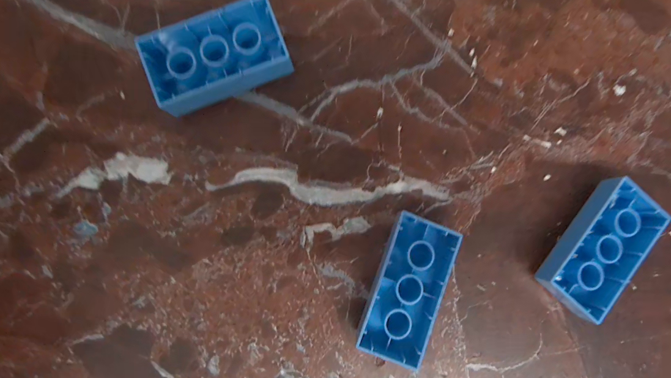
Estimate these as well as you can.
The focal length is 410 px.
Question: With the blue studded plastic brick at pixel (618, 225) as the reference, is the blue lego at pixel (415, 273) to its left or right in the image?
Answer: left

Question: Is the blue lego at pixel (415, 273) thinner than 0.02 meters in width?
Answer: no

